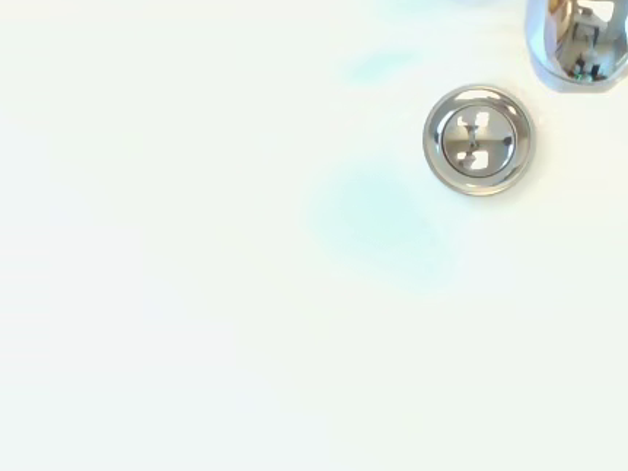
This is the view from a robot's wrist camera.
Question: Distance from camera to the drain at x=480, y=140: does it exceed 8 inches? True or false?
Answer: True.

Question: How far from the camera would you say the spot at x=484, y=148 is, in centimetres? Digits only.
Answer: 47.9

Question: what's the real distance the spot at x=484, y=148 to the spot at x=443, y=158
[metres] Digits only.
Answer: 0.023

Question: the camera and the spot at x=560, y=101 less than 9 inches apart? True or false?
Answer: False.

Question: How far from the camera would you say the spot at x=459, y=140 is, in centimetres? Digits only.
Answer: 48.0

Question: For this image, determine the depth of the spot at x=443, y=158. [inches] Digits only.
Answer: 19.0

